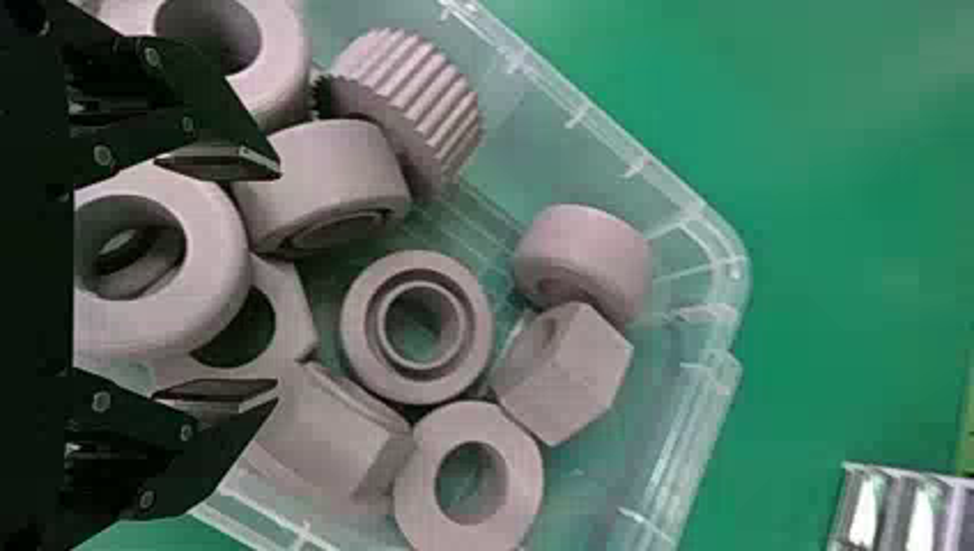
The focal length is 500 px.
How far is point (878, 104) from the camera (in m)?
0.655
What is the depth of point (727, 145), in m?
0.540
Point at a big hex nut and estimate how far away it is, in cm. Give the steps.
Location: (557, 384)
Edge pixels: (516, 419), (610, 324)
Size in pixels = sqrt((610 - 516)**2 + (419 - 324)**2) = 134 px
Actual size ~ 8.7 cm
Depth = focal length * actual size / size in pixels = 500 * 8.7 / 134 = 32.5 cm
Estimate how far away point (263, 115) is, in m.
0.259
